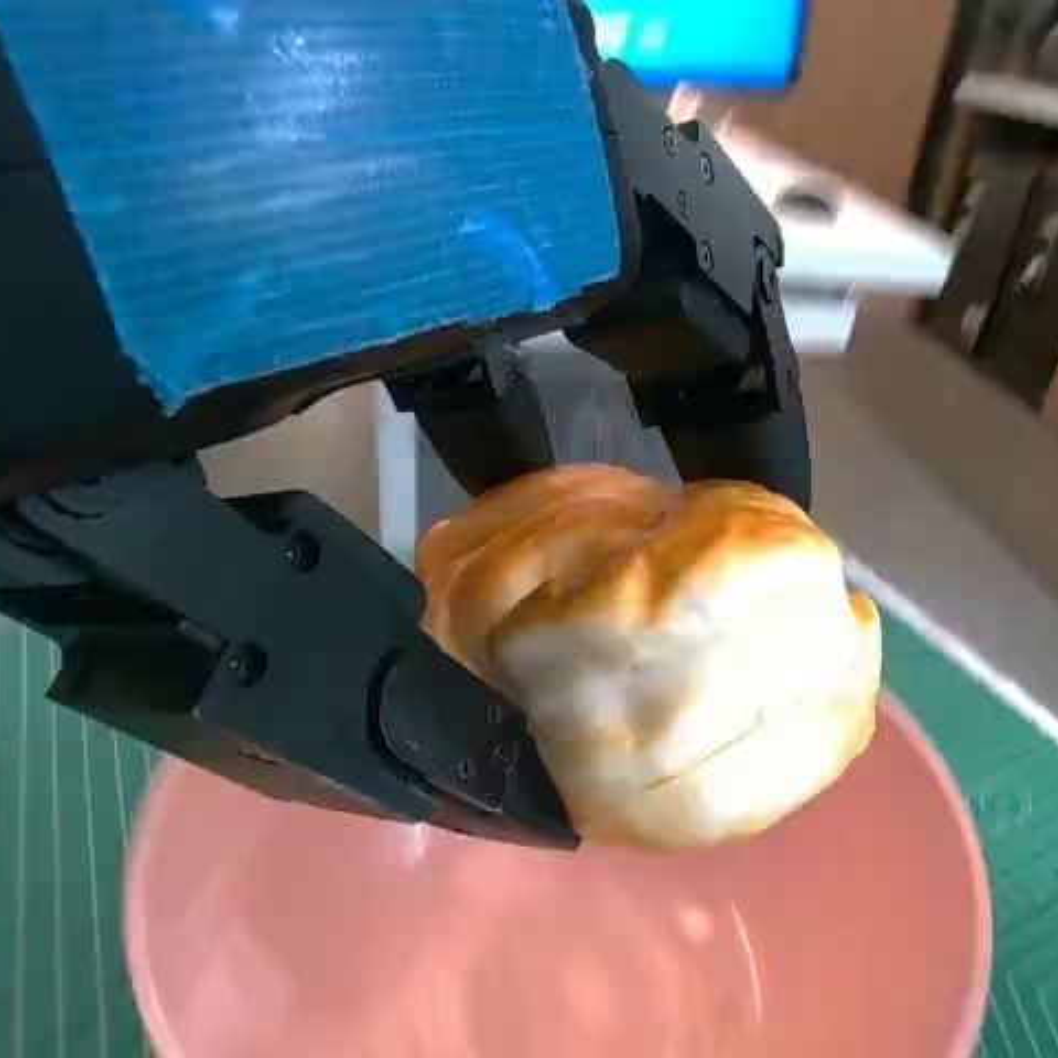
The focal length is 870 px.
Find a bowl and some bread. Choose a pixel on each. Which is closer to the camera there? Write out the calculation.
Bowl: at (294, 931), depth ~ 19.7 cm
Bread: at (660, 682), depth ~ 11.1 cm
Comparison: 11.1 < 19.7
Closer to the camera: bread
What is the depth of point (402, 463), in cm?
106.2
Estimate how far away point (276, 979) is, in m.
0.185
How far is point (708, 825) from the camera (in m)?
0.115
